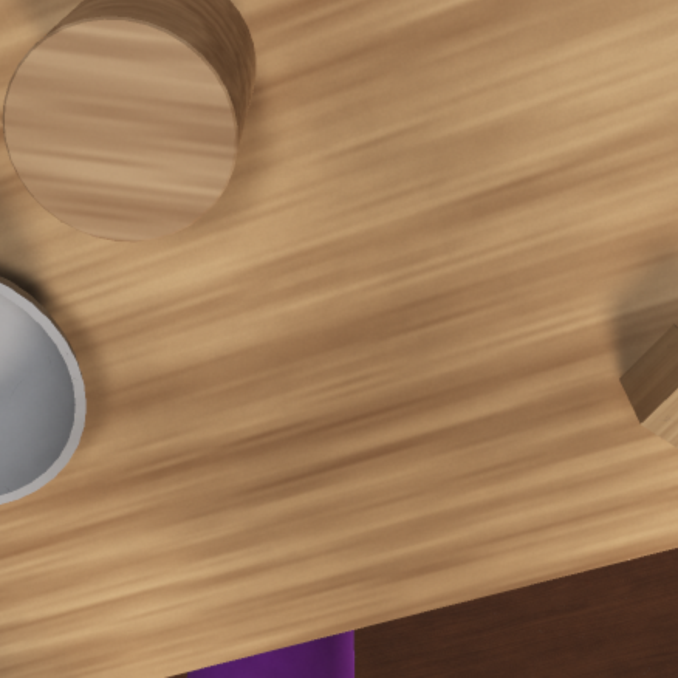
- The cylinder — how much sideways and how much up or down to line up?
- left by 30 millimeters / up by 9 millimeters
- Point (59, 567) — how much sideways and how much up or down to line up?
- left by 75 millimeters / down by 172 millimeters
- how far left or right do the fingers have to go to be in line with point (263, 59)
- left by 4 millimeters
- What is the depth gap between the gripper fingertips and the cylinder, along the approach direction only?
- approximately 112 millimeters
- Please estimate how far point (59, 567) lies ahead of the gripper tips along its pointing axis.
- approximately 160 millimeters
